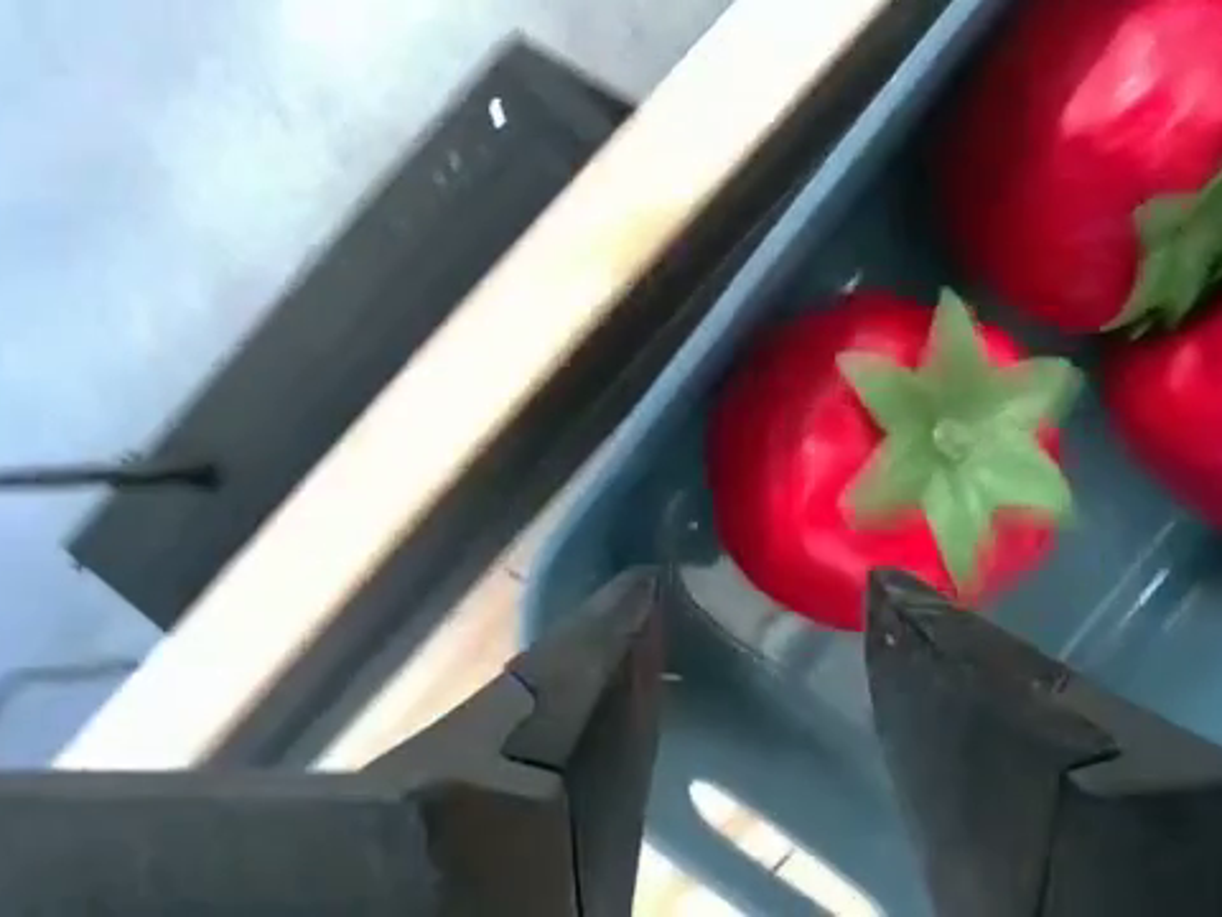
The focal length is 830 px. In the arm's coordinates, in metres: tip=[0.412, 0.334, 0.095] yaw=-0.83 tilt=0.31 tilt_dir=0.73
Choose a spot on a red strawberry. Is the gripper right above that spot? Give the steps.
Red strawberry: at (897, 485)
Going straight down, the gripper lands at: (753, 560)
Offset right in the image ≈ 0.023 m
Offset up in the image ≈ 0.015 m
Image right, in the arm's axes = (cos(yaw), sin(yaw)) = (cos(-0.83), sin(-0.83)) = (0.675, -0.738)
Image up, in the arm's axes = (-sin(yaw), cos(yaw)) = (0.738, 0.675)
Move = offset right · image right + offset up · image up = 0.023 · (0.675, -0.738) + 0.015 · (0.738, 0.675) = (0.027, -0.007) m
Target = tip + move = (0.412, 0.334) + (0.027, -0.007) = (0.439, 0.327) m
Length of the move = √(0.027² + (-0.007)²) = 0.028 m
Lined up (within 0.02 m)? 0.028 ≥ 0.02, so no
